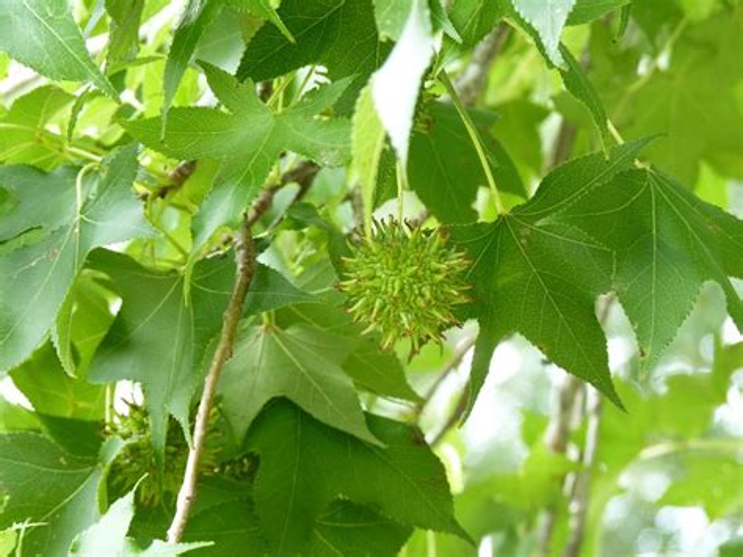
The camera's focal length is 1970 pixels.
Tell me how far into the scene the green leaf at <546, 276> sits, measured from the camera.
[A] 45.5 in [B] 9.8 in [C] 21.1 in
[C]

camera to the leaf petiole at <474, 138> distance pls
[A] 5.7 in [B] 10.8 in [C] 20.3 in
[C]

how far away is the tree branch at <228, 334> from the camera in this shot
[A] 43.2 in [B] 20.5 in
[B]

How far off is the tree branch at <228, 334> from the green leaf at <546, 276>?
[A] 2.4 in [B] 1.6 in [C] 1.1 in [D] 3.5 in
[D]

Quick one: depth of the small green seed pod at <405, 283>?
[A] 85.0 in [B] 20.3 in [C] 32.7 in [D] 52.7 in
[B]

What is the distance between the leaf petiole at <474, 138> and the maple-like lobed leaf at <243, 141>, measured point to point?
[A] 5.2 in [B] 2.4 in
[B]

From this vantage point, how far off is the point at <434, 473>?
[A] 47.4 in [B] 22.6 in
[B]

